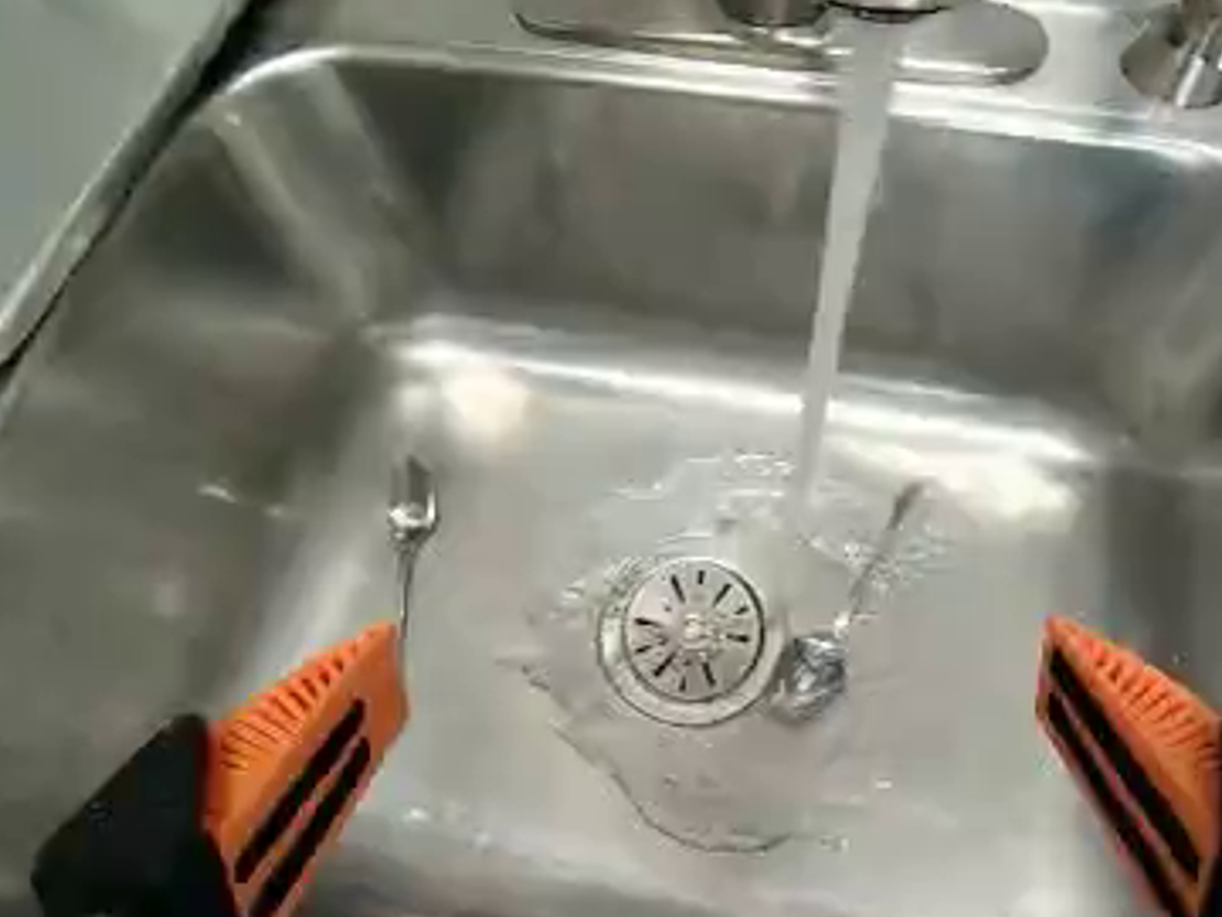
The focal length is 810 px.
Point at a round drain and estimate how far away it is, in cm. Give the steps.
Position in the image: (687, 616)
Edges: (683, 558), (683, 725)
Apparent span = 725 − 558 = 167 px
Actual span ≈ 9.8 cm
Depth = focal length × actual span / apparent span = 810 × 9.8 / 167 = 47.5 cm
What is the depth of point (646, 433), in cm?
53.0
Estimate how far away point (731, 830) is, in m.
0.448
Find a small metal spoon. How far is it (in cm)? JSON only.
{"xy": [812, 660], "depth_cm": 48.0}
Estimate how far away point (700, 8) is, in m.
0.390
